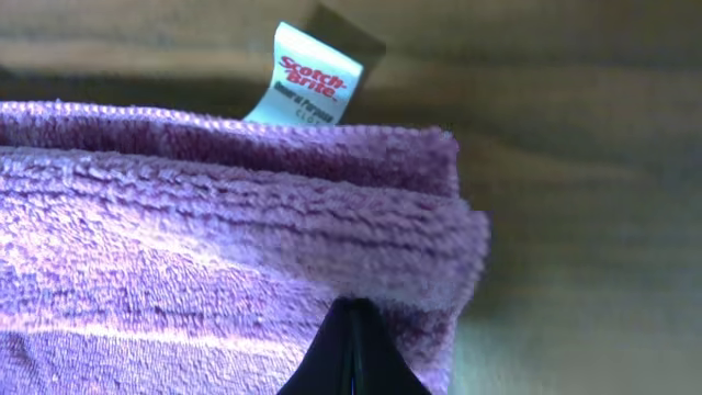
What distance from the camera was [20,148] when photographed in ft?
0.34

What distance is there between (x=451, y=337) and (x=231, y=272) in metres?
0.06

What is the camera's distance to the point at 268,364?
0.10 meters

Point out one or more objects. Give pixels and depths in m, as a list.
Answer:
- white label (316, 80): 0.089 m

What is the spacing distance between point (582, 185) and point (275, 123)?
0.08 metres

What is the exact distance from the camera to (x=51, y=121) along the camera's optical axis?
101 millimetres

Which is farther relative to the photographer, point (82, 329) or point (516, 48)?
point (82, 329)

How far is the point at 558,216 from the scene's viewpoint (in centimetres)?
8.7

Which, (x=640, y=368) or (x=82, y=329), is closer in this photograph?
(x=640, y=368)

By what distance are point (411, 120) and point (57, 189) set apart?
9.7 centimetres

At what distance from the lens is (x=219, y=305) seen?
0.10 meters

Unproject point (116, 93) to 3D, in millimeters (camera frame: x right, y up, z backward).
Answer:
(-69, 30, -105)

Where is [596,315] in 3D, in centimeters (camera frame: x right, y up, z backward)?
(6.3, -3.1, -9.0)

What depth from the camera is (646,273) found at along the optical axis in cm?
8.6

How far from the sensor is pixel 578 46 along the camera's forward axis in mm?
78

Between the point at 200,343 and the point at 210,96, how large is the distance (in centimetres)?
7.3

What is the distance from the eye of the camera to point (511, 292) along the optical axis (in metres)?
0.09
